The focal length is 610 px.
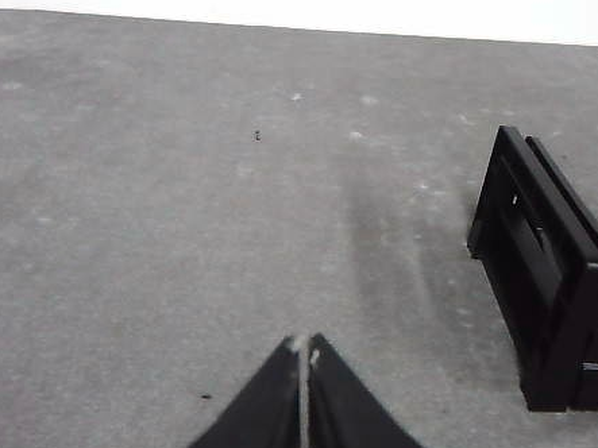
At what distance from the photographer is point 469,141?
19.01 inches

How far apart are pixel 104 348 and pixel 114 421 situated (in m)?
0.041

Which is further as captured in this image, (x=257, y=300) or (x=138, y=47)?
(x=138, y=47)

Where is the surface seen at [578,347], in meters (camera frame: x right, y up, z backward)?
(0.111, -0.049, -0.245)

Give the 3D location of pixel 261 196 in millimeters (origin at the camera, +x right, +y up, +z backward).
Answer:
(-25, 18, -397)

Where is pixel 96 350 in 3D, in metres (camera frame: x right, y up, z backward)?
(-0.091, -0.057, -0.280)

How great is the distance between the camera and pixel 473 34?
694 mm

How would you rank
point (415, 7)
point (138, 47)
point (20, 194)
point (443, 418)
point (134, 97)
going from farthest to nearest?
point (415, 7), point (138, 47), point (134, 97), point (20, 194), point (443, 418)

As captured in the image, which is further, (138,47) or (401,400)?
(138,47)

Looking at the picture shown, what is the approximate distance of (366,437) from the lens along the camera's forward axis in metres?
0.084

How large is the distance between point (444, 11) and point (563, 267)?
20.13 inches

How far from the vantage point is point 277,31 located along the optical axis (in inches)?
27.04

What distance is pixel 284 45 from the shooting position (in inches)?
25.70

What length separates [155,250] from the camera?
0.344 meters

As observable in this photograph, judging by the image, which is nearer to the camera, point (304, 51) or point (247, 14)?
point (304, 51)

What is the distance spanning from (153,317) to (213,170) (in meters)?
0.148

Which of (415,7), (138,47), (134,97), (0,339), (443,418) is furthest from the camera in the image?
(415,7)

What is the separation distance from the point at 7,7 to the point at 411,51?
452mm

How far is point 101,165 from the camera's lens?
0.418m

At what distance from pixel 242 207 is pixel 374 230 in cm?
8.4

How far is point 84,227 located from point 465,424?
0.762 ft

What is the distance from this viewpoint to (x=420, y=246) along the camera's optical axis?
361mm

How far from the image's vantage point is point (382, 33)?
69.6 centimetres
